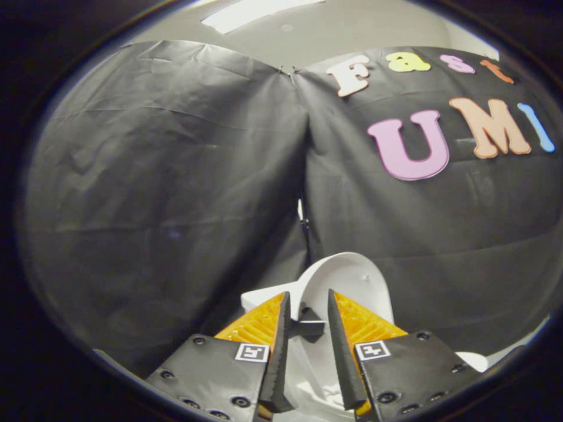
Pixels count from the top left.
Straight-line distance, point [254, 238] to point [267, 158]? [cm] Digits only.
32.6
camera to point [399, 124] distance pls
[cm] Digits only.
56.7
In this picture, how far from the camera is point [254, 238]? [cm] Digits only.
59.3
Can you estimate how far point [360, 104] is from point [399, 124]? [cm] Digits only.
22.5
